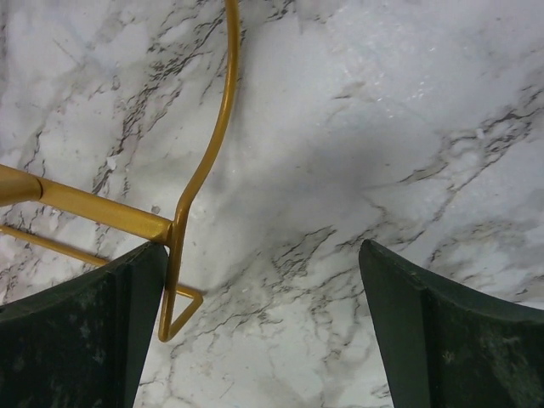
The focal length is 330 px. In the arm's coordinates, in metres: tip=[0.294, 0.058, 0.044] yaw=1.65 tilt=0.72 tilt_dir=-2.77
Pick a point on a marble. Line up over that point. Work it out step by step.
Marble: at (388, 118)
Going straight down, the gripper lands at: (278, 232)
Offset right in the image ≈ 0.054 m
Offset up in the image ≈ 0.057 m
Image right, in the arm's axes = (cos(yaw), sin(yaw)) = (cos(1.65), sin(1.65)) = (-0.079, 0.997)
Image up, in the arm's axes = (-sin(yaw), cos(yaw)) = (-0.997, -0.079)
Move = offset right × image right + offset up × image up = 0.054 × (-0.079, 0.997) + 0.057 × (-0.997, -0.079) = (-0.061, 0.049) m
Goal = tip + move = (0.294, 0.058) + (-0.061, 0.049) = (0.233, 0.107) m
Length of the move = √((-0.061)² + 0.049²) = 0.078 m
Lined up before the move (within 0.02 m)? 0.078 ≥ 0.02, so no
